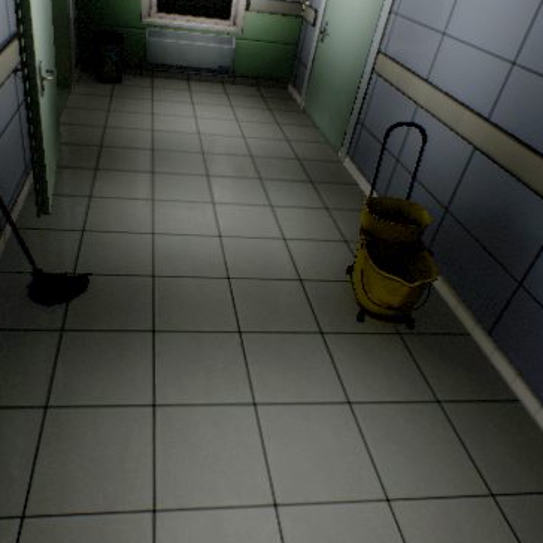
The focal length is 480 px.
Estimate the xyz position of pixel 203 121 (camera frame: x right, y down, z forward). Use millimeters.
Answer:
(-809, -1745, 5403)

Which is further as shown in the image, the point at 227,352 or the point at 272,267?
the point at 272,267

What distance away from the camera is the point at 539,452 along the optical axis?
258 centimetres

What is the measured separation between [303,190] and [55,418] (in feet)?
9.86

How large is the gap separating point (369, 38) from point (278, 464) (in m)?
4.00

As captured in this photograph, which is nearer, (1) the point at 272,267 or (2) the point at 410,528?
(2) the point at 410,528

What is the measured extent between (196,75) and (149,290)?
467cm

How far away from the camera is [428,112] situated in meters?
3.59

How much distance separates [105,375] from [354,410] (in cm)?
128

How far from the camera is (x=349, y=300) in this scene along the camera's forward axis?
3251mm

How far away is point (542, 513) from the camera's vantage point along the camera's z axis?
2307mm

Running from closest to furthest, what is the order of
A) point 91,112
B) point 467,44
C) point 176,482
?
point 176,482 < point 467,44 < point 91,112

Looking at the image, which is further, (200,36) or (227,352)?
(200,36)

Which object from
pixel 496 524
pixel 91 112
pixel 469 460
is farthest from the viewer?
pixel 91 112

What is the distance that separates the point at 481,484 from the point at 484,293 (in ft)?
3.88

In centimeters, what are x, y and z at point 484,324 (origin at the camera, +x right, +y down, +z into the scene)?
(127, 31, 312)

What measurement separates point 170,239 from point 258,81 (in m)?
4.28

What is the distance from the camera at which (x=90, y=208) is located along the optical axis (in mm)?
3537

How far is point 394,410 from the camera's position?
2.59 meters

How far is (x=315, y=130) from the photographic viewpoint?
577 cm

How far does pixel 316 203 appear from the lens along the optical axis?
427 cm

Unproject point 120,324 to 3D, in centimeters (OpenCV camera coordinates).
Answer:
(-88, 30, 265)

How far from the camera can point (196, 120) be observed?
5402mm
